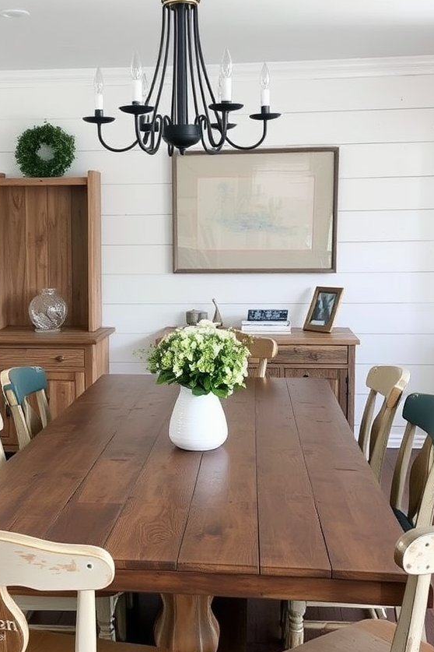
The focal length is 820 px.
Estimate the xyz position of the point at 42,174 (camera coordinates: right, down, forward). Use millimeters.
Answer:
(-1100, -948, 5150)

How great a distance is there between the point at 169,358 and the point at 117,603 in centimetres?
88

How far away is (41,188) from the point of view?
5395 millimetres

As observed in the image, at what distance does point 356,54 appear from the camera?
501cm

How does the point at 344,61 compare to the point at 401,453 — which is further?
the point at 344,61

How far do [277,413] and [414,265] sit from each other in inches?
101

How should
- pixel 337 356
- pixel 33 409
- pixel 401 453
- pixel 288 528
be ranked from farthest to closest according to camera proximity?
pixel 337 356
pixel 33 409
pixel 401 453
pixel 288 528

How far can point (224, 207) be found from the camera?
17.5 feet

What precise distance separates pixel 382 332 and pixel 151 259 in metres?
1.57

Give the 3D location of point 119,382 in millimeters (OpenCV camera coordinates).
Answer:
(-439, 252, 3668)

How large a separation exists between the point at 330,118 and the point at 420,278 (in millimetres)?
1154

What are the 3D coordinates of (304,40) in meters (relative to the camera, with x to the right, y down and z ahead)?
(0.48, -1.57, 4.62)

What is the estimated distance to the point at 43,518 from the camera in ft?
6.22

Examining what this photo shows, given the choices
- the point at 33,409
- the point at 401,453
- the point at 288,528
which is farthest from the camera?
the point at 33,409

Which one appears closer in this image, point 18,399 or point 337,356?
point 18,399

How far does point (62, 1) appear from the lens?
148 inches

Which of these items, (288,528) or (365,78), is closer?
(288,528)

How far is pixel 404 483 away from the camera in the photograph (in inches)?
110

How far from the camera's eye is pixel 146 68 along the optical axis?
205 inches

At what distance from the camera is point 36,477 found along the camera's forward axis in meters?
2.21

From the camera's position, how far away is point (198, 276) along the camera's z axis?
5387 mm

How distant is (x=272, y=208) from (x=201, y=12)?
1.56 m

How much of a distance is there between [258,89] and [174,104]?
2630 millimetres
